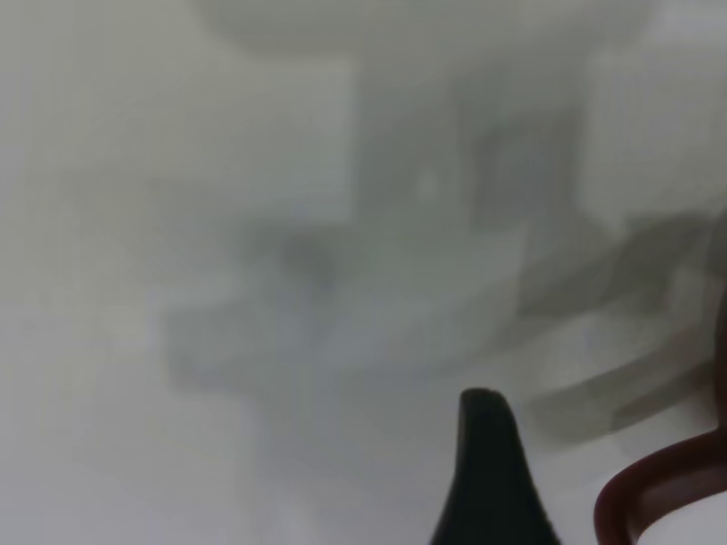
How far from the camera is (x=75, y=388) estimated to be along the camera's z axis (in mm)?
178

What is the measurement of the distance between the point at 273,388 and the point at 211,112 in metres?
0.070

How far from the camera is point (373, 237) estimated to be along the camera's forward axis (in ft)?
0.545

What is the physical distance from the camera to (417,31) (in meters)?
0.151

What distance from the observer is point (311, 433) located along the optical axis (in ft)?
0.600

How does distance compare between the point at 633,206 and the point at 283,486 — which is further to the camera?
the point at 283,486

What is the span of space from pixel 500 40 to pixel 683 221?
0.061 m

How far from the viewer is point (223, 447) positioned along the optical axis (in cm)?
18.4

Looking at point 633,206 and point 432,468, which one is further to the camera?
point 432,468

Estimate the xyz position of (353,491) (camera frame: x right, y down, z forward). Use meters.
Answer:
(-0.005, 0.057, 0.189)

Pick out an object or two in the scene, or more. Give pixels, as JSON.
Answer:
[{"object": "red handle", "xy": [653, 488]}]

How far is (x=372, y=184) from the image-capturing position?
0.162m

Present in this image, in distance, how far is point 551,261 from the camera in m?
0.168

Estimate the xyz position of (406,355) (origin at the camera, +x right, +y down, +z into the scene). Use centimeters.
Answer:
(0.9, 1.9, 17.6)

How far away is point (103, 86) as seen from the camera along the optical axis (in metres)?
0.155

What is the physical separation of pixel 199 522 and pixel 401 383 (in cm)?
6.9

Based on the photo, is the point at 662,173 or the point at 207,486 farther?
the point at 207,486
